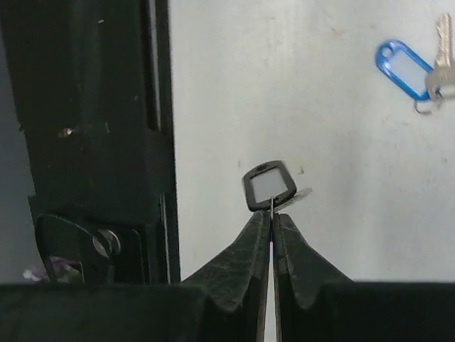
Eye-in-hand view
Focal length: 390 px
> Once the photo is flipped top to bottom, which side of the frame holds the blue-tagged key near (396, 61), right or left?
right
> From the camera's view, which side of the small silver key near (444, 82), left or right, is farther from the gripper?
right
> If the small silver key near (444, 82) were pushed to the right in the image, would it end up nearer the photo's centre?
no
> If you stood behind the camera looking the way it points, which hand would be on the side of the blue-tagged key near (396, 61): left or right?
right
